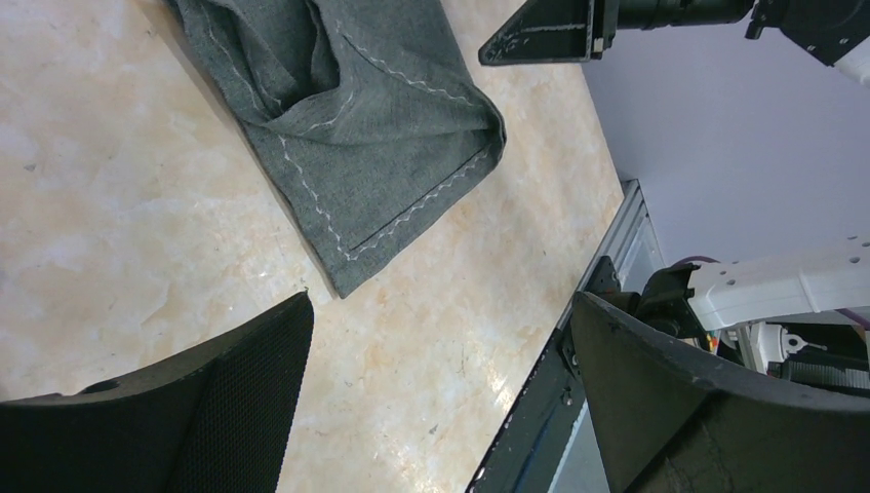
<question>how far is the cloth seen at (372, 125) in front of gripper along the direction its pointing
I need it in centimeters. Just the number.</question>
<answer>22.6</answer>
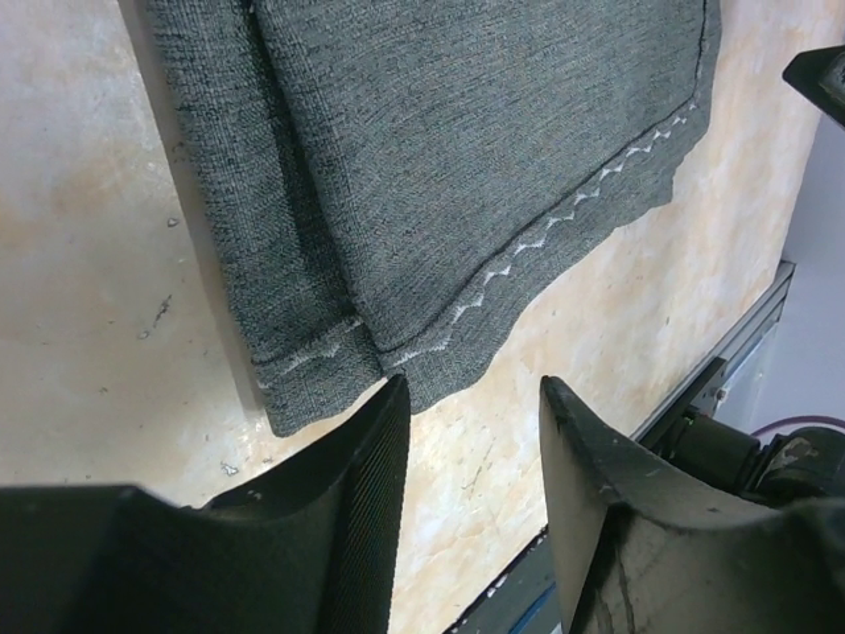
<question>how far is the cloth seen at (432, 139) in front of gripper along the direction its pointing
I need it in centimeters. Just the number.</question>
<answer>6.9</answer>
